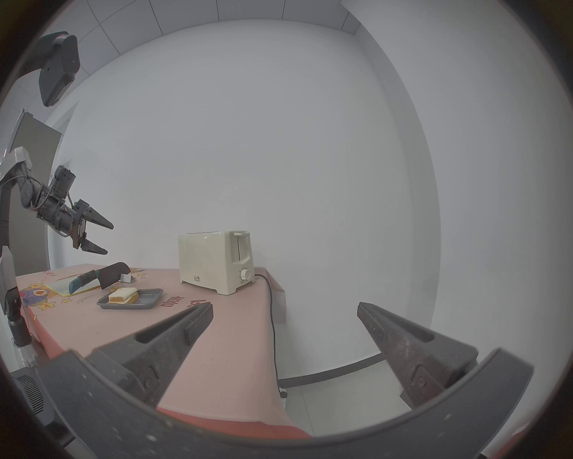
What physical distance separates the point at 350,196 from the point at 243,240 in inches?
21.43

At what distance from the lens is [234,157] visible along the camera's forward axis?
2.102ft

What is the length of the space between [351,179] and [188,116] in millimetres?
898

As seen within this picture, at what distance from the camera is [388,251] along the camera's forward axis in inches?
28.09

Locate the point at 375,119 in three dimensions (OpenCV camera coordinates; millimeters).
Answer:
(535, -657, 714)

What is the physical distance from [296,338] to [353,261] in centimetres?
47.2

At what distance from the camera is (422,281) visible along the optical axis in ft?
2.394

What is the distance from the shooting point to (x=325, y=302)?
0.682 meters

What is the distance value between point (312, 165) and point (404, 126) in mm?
744

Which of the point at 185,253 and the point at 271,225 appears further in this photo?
the point at 271,225

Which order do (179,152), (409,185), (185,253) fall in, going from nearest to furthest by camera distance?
(185,253), (179,152), (409,185)

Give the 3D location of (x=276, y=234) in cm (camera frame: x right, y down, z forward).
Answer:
(-3.9, 2.0, 65.7)

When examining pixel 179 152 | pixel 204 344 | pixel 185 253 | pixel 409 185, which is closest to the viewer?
pixel 204 344

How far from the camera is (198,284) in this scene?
14.98 inches

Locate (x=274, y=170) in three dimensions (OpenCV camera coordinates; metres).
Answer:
(-0.049, -0.261, 0.658)

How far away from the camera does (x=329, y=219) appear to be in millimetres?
681

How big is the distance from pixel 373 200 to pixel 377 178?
124 mm

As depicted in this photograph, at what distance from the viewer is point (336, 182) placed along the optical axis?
68.7cm

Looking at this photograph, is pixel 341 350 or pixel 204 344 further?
pixel 341 350

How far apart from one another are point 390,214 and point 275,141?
68.4 cm

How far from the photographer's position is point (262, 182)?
0.653m

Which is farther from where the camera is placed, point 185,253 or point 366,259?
point 366,259

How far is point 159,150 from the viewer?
601mm
